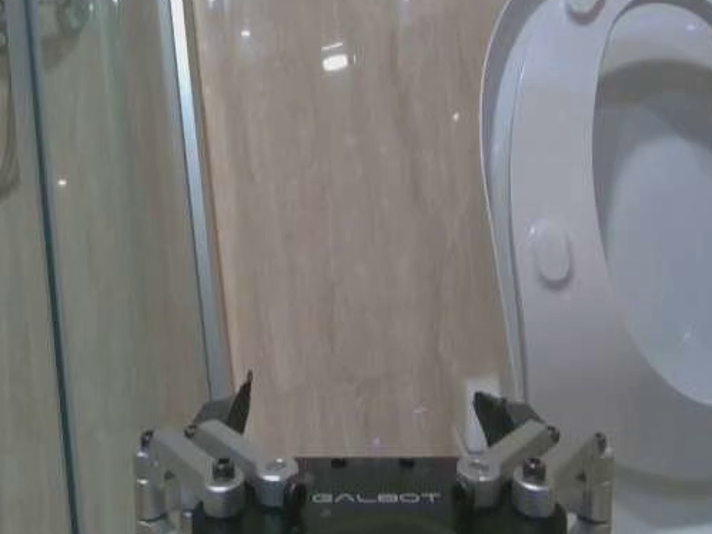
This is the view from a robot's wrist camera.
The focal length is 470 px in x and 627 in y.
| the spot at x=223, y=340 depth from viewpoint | 811 millimeters. |
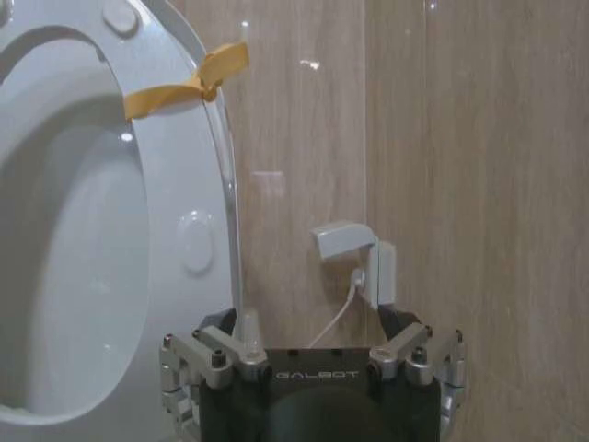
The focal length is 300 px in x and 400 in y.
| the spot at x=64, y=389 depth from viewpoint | 356 millimeters. |
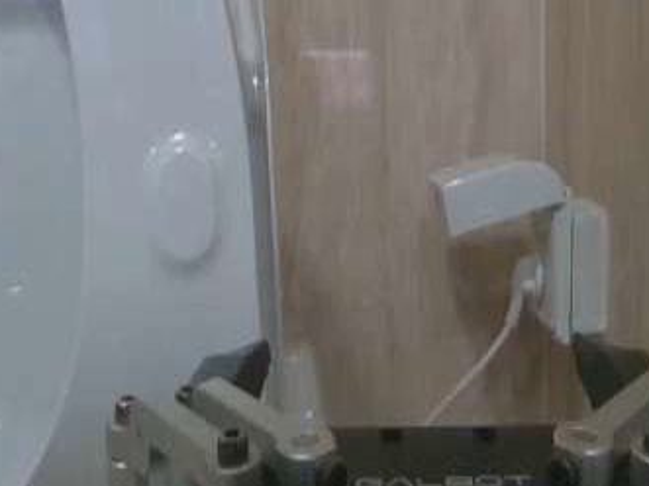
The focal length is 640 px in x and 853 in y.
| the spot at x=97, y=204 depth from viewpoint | 291 millimeters. |
